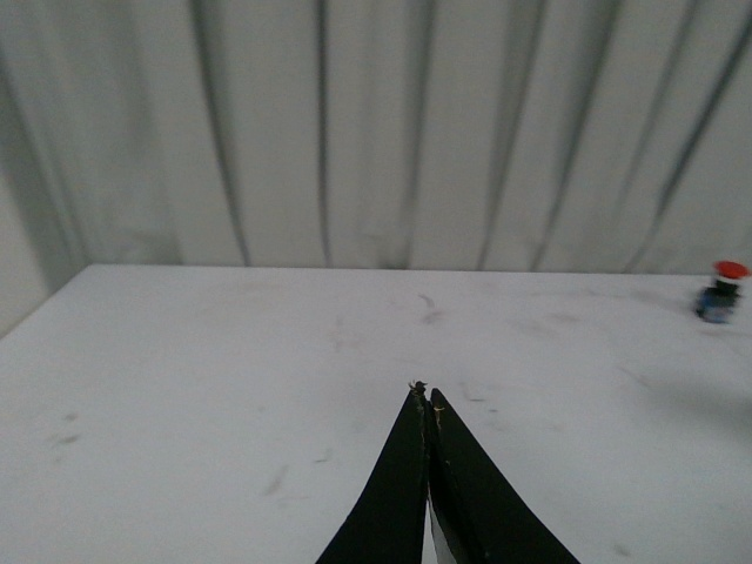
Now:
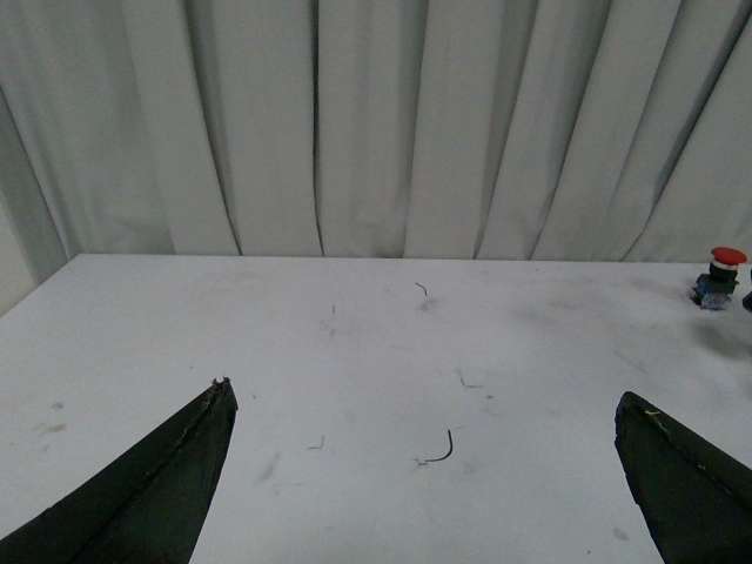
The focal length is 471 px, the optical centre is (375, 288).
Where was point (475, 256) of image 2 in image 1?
[480, 268]
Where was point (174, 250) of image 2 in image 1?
[182, 261]
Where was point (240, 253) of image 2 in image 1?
[247, 264]
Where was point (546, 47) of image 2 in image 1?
[551, 64]
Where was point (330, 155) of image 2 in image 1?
[337, 169]
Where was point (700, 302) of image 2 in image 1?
[703, 315]
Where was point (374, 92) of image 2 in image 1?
[380, 107]
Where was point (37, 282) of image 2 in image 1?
[48, 293]
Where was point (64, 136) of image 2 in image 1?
[76, 150]
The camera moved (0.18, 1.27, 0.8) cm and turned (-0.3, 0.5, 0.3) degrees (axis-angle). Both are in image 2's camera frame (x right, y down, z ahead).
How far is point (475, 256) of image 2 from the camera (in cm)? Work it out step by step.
Same point in image 1: (480, 268)
Lens distortion: small
With the camera's turn undone = (480, 268) rotated by (0.3, -0.5, -0.3) degrees = (476, 265)
Parallax in y = 265 - 256 = 9 px, too small to triangulate
Depth by eye: about 70.3 cm
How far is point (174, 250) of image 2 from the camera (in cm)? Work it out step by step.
Same point in image 1: (182, 261)
Lens distortion: small
With the camera's turn undone = (182, 261) rotated by (0.3, -0.5, -0.3) degrees = (177, 259)
Parallax in y = 259 - 250 = 9 px, too small to triangulate
Depth by eye: about 70.4 cm
